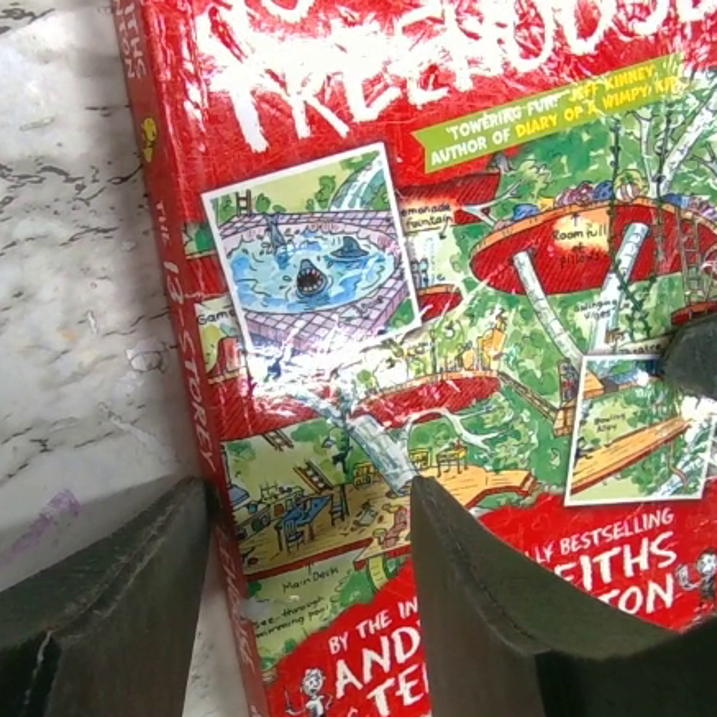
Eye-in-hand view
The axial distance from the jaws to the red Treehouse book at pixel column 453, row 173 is 4.4 cm.
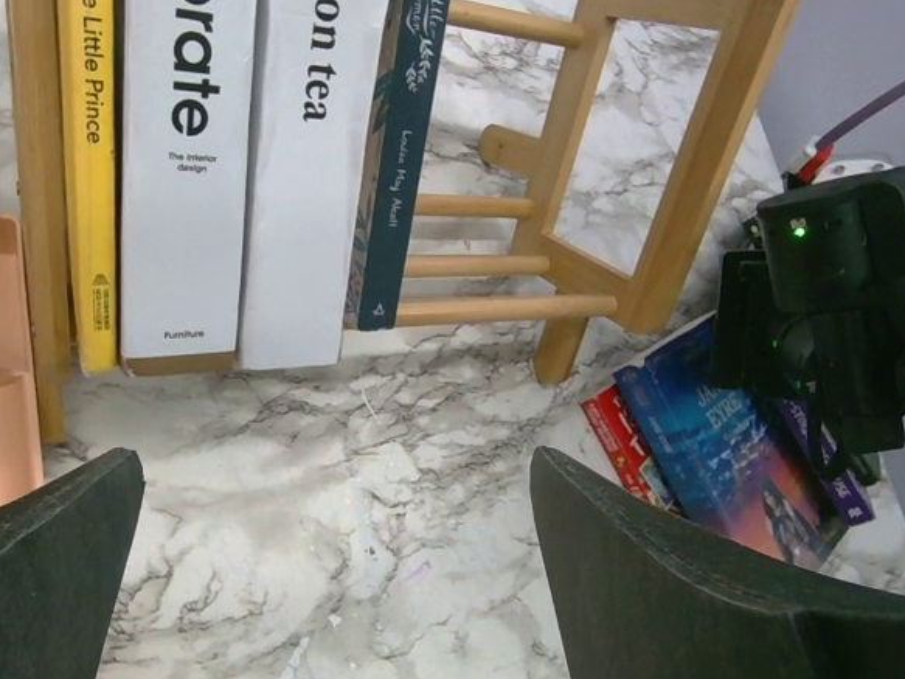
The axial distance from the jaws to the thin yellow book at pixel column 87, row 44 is 12.2 cm.
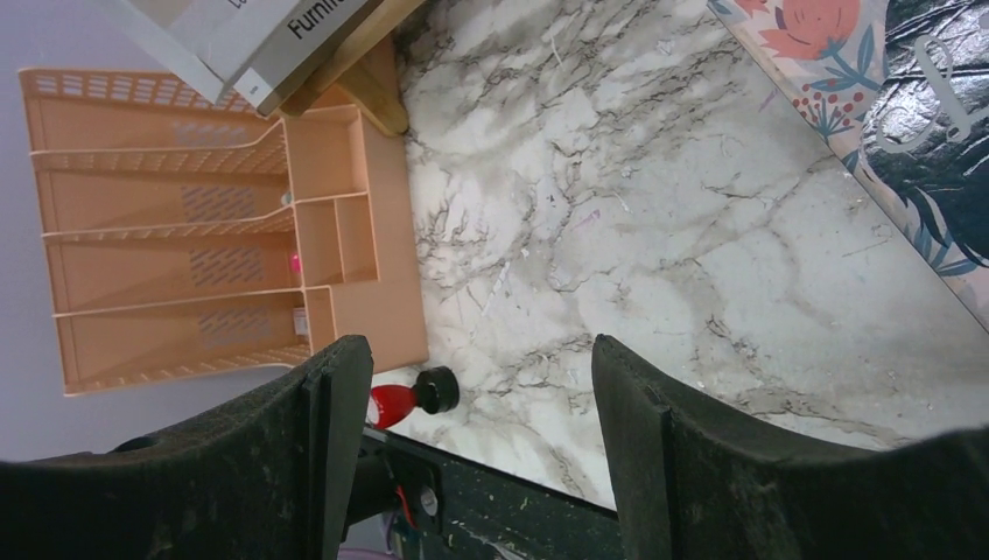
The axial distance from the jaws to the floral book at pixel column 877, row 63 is 6.8 cm.
